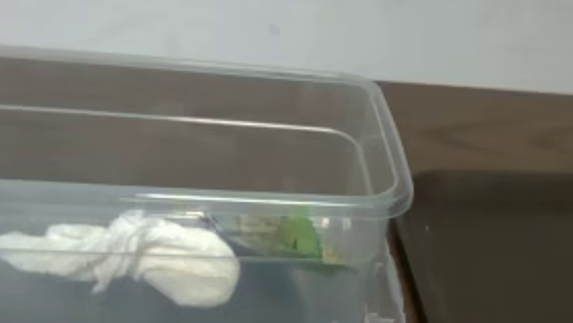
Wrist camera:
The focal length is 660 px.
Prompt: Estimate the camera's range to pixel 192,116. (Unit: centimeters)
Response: 37.1 centimeters

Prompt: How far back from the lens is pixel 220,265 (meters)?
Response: 0.268 meters

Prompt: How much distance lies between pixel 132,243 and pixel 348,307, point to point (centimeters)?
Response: 10.2 centimeters

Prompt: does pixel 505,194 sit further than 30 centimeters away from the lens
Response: Yes

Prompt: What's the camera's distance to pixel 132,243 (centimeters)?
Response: 26.1 centimeters

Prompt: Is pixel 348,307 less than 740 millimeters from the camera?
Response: Yes

